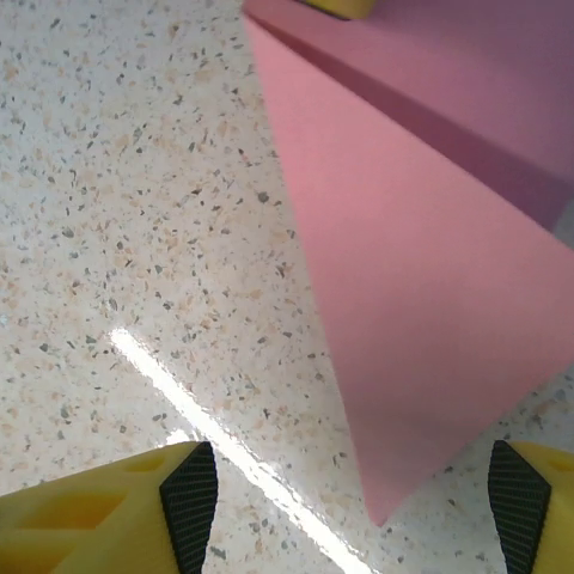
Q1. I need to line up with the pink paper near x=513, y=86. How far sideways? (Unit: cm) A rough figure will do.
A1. Close to 5 cm right.

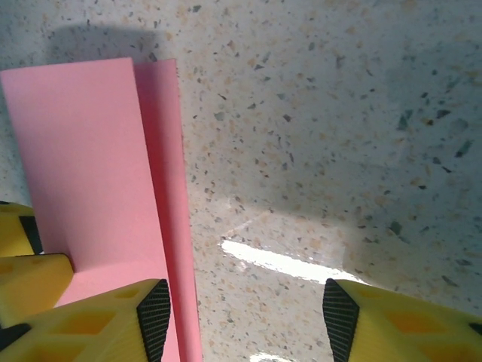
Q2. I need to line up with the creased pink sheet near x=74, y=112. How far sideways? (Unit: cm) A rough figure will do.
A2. Close to 8 cm left.

